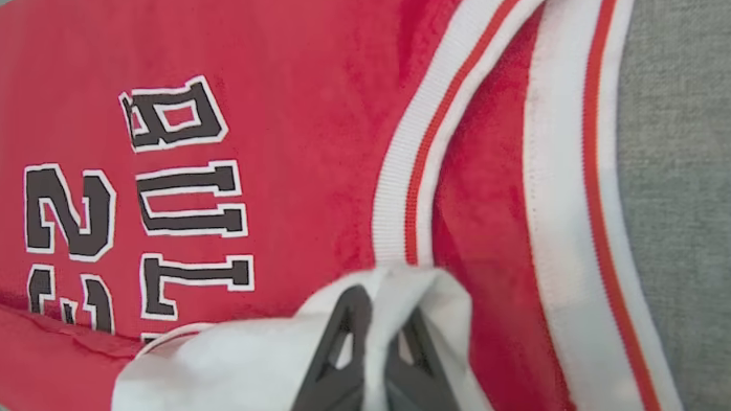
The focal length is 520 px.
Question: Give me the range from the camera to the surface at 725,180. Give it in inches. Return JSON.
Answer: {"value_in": 5}

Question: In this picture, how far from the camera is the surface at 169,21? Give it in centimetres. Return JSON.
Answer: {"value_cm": 20}

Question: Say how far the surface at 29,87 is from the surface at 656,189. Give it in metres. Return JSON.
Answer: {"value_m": 0.28}

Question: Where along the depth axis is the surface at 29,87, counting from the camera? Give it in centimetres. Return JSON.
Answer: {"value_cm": 26}

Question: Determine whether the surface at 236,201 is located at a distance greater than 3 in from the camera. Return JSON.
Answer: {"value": true}

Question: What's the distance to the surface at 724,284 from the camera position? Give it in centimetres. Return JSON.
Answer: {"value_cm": 11}

